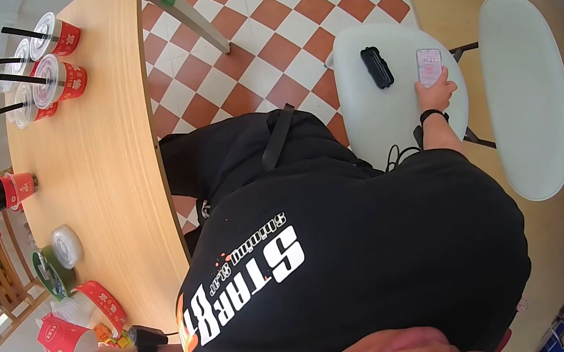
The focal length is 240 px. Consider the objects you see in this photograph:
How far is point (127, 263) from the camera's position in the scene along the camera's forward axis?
1.348 ft

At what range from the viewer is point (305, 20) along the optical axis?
2.949ft

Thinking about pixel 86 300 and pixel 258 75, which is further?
pixel 258 75

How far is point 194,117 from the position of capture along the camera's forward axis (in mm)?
1041

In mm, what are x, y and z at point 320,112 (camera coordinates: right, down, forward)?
(164, -273, 1002)

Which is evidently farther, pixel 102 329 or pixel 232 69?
pixel 232 69

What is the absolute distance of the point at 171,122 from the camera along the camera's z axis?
1.042 metres

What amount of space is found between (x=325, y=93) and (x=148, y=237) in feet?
2.872

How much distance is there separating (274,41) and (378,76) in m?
0.584

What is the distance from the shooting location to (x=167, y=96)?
3.328 feet

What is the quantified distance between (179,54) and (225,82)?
0.275m

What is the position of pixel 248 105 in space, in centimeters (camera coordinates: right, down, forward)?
(-14.2, -31.0, 102.4)

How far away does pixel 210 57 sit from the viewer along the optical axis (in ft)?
3.132

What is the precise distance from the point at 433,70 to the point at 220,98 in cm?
84.3

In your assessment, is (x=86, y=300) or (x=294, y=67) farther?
(x=294, y=67)

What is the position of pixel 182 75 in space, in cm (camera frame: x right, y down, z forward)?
(-45.7, -47.5, 99.1)

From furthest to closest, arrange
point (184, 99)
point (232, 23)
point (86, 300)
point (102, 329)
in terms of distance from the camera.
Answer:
point (184, 99), point (232, 23), point (102, 329), point (86, 300)

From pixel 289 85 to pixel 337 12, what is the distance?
1.363 ft

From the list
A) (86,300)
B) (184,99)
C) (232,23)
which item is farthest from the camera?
(184,99)

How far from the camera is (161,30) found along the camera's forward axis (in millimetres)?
915

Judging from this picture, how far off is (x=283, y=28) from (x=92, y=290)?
1149mm

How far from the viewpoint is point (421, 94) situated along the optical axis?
0.516 metres

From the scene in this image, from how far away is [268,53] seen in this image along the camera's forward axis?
95.4 cm
